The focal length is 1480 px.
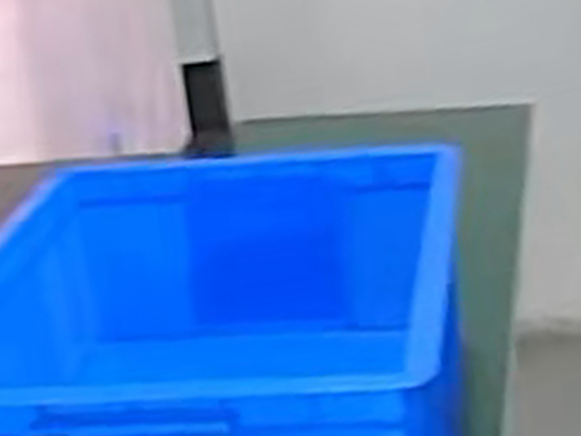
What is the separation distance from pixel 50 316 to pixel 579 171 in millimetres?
1913

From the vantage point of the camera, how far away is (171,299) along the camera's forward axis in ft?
3.65

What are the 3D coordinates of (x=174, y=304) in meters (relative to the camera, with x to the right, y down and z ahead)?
(-0.088, 0.065, 1.113)

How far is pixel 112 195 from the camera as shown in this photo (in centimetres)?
110.1

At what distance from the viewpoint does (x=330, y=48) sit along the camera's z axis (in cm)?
285.3

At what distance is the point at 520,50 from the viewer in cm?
278.6

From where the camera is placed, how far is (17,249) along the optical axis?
0.96 m

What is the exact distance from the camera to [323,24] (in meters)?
2.83

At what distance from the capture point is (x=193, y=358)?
1.11 meters

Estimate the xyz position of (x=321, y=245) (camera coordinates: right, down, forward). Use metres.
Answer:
(0.023, 0.020, 1.096)

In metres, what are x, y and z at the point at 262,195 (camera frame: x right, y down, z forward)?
(-0.021, -0.016, 1.095)

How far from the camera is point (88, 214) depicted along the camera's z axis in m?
1.10

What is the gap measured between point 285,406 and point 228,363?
388mm

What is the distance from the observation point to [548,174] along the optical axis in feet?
9.22
